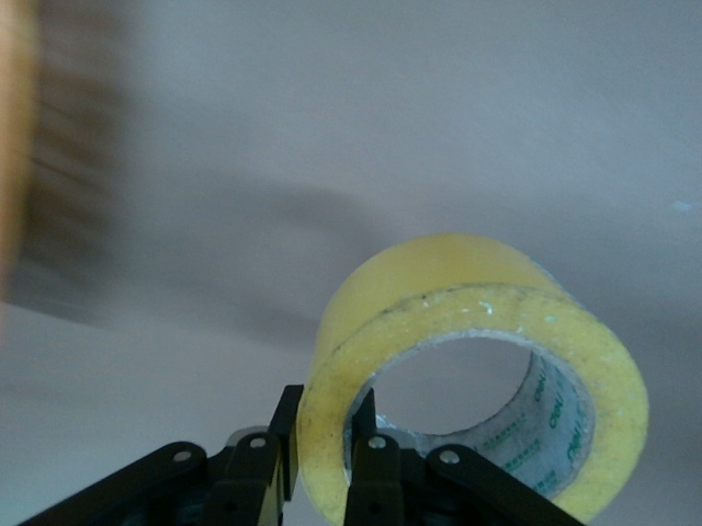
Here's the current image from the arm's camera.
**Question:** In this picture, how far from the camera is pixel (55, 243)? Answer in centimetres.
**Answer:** approx. 29.5cm

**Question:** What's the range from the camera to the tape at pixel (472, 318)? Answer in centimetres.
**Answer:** approx. 11.8cm

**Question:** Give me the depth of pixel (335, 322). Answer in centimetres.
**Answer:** approx. 14.2cm

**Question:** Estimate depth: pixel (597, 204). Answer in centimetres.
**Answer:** approx. 29.3cm

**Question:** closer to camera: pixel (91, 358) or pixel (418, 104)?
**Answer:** pixel (418, 104)

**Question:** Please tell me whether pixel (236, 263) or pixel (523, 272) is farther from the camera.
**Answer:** pixel (236, 263)

